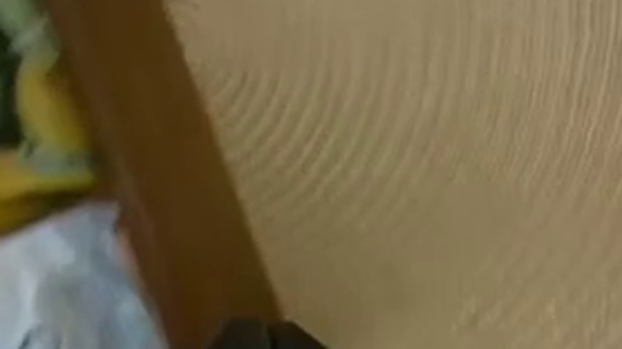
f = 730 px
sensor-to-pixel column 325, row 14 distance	221 mm
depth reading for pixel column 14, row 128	192 mm
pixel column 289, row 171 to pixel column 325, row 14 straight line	48 mm
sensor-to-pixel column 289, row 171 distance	231 mm
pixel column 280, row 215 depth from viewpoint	234 mm
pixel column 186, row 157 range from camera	226 mm
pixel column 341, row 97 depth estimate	222 mm
